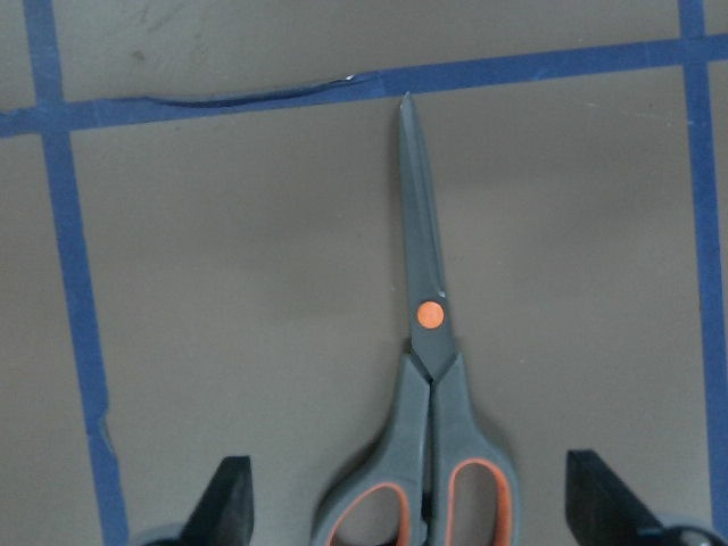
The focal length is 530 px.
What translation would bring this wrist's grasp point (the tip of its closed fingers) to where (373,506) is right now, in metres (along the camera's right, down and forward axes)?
(-0.009, 0.034, 0.047)

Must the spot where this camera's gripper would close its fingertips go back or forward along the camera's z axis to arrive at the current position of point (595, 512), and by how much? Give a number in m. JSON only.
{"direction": "back", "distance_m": 0.034}

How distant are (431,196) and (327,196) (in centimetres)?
3.9

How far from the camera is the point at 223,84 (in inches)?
7.59

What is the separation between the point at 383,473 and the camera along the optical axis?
19.8 centimetres

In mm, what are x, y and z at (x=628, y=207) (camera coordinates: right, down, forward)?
(102, -26, 206)

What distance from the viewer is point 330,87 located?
195mm

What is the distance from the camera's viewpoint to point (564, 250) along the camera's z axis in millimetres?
206

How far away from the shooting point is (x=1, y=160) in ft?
0.619

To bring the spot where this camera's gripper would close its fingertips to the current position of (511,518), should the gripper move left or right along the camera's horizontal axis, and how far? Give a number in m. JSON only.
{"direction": "right", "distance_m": 0.045}

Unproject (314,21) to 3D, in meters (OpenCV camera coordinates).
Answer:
(-0.019, -0.092, 0.193)

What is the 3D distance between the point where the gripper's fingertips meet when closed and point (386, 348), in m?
0.053

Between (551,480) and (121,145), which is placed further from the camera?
(551,480)

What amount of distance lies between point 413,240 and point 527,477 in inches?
4.16

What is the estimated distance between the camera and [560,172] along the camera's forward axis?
0.668 ft

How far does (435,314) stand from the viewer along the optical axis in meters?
0.197

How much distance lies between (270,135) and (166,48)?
0.048m

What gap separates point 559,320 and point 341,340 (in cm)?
8.6

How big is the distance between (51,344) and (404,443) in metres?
0.136

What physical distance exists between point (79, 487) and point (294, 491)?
81mm

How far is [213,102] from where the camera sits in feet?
0.631

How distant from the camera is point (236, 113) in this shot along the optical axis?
194 millimetres

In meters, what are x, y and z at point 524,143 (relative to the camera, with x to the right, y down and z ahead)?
(0.060, -0.049, 0.202)
